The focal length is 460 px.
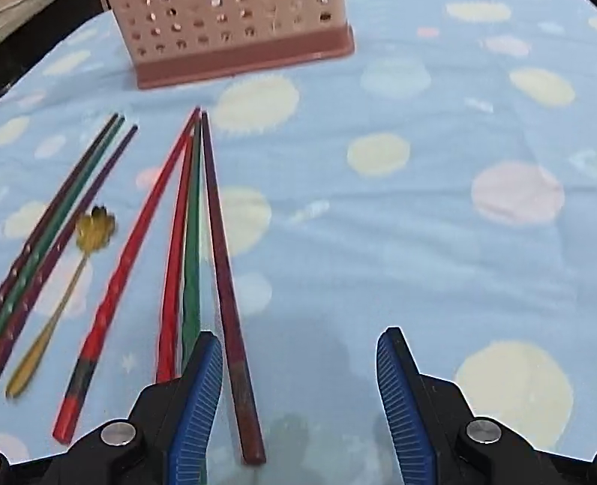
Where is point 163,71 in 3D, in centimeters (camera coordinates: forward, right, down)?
(35.4, -11.1, -14.0)

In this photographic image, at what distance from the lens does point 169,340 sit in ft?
0.62

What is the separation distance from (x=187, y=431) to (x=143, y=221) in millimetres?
179

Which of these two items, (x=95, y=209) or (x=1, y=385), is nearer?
(x=1, y=385)

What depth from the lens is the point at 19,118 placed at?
1.280 ft

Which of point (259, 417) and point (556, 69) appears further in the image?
point (556, 69)

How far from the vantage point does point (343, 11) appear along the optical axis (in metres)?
0.32

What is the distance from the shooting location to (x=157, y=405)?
0.289 ft

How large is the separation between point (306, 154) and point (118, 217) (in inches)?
4.52

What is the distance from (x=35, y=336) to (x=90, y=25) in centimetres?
53.5

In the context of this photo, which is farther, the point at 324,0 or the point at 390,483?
the point at 324,0

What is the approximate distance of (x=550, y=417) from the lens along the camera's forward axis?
0.463 ft

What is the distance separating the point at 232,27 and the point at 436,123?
0.17 metres

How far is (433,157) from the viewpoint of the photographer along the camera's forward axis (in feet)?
0.79

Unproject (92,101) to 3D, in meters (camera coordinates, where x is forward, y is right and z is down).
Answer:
(0.372, -0.183, -0.124)

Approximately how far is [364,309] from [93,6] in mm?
873

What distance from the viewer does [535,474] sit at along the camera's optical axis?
64 millimetres

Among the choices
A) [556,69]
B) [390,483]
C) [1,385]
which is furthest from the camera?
[556,69]

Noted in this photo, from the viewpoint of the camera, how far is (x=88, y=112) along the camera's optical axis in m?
0.36

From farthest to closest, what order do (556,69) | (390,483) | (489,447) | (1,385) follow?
(556,69) > (1,385) > (390,483) > (489,447)

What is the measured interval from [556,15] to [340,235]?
33.9 centimetres

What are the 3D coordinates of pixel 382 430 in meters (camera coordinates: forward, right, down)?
(0.152, 0.029, 0.066)

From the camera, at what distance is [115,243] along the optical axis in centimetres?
24.3
